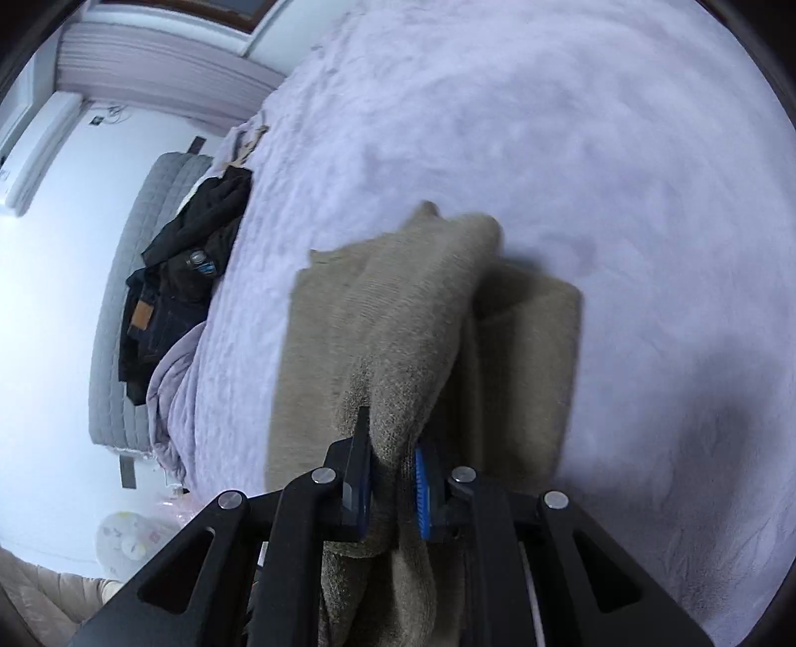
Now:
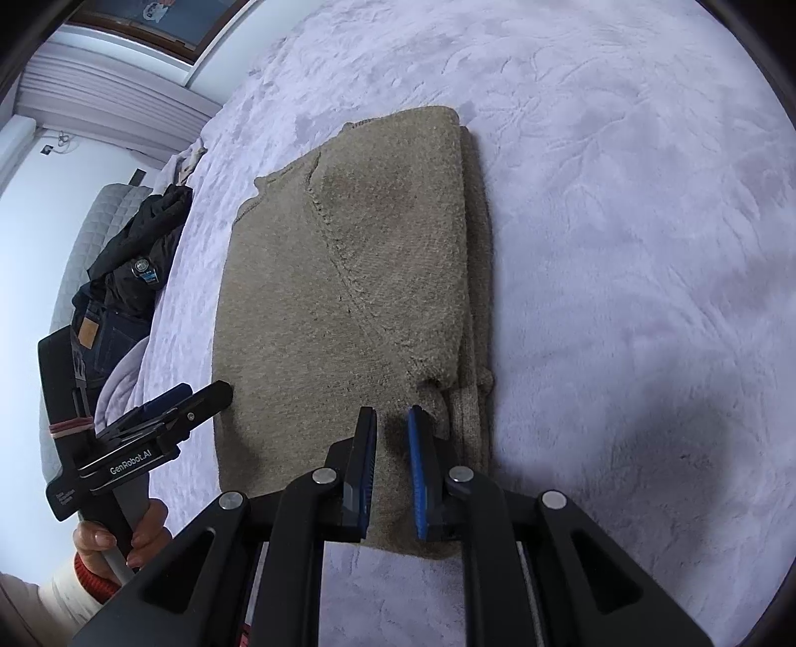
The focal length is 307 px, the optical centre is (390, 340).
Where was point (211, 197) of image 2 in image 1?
[270, 202]
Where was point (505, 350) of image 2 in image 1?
hidden
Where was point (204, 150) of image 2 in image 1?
[265, 128]
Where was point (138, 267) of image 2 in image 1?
[194, 258]
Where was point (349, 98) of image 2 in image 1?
[431, 151]
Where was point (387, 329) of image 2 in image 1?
hidden
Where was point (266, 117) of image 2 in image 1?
[329, 120]
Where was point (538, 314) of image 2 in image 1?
hidden
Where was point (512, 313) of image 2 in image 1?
hidden
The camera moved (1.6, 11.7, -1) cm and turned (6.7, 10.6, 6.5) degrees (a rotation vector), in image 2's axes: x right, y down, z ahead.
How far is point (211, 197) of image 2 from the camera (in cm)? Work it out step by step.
In image 1: (270, 202)
Lens distortion: too large to triangulate
Depth by eye ≈ 49.2 cm
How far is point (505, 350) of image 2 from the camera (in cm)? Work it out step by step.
In image 1: hidden, so can't triangulate
Depth by eye ≈ 12.3 cm
